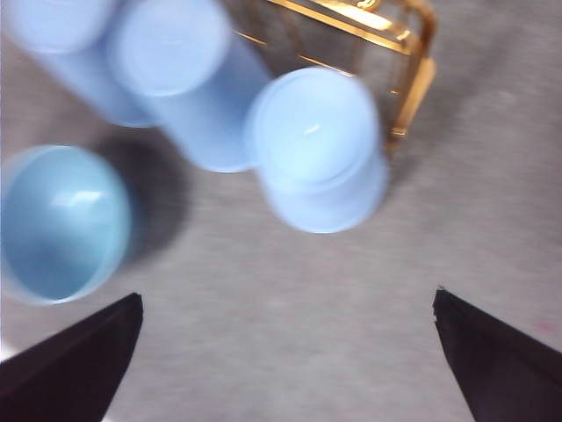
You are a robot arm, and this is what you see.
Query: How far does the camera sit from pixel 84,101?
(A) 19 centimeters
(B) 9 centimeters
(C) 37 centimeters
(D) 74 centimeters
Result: C
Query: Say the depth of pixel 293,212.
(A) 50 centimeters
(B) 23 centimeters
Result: B
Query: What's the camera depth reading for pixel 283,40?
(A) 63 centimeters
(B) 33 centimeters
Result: B
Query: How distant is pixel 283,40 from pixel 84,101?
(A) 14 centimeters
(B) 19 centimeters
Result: B
